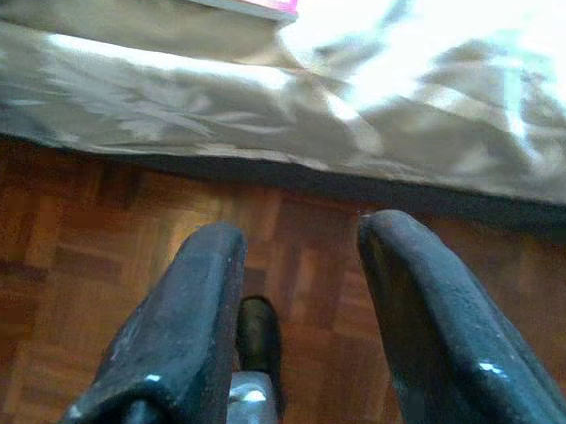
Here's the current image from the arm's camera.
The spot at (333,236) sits 0.66 m from the camera.
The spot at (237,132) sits 0.35 m from the camera.
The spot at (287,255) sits 0.67 m from the camera.
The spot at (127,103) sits 0.35 m from the camera.
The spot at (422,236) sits 0.08 m from the camera.
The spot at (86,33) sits 0.27 m from the camera.
